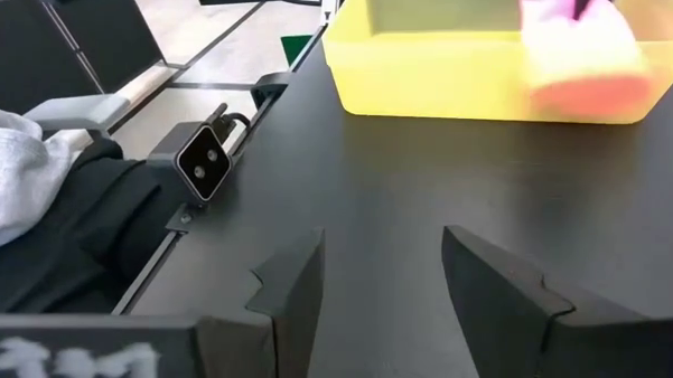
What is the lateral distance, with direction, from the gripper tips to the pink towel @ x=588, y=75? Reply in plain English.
Laterally, the pink towel @ x=588, y=75 lies away from the gripper tips by 14.9 centimeters to the right.
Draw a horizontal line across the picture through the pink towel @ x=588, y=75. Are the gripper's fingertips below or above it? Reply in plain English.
In the picture, the gripper's fingertips are below the pink towel @ x=588, y=75.
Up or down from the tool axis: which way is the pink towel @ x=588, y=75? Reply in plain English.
In the gripper frame, the vertical direction toward the pink towel @ x=588, y=75 is up.
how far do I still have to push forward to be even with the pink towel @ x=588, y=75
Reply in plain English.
Along the tool axis, the pink towel @ x=588, y=75 sits beyond the tool tip by 15.4 centimeters.
